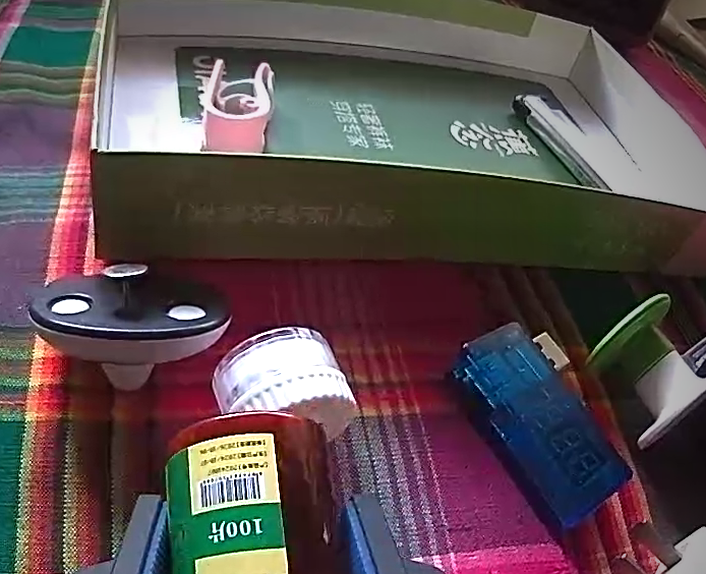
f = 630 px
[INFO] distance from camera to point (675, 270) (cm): 23.0
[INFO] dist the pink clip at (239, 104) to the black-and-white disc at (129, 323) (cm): 10.7
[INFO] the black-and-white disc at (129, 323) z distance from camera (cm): 12.5
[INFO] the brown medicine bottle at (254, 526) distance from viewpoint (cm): 9.4
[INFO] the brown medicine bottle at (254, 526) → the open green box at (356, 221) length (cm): 9.7
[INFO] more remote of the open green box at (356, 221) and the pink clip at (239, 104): pink clip
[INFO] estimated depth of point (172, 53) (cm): 24.7
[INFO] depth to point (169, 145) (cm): 20.0
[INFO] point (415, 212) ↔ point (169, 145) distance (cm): 8.6
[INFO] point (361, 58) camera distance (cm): 27.7
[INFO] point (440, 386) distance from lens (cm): 16.4
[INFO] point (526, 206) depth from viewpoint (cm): 18.2
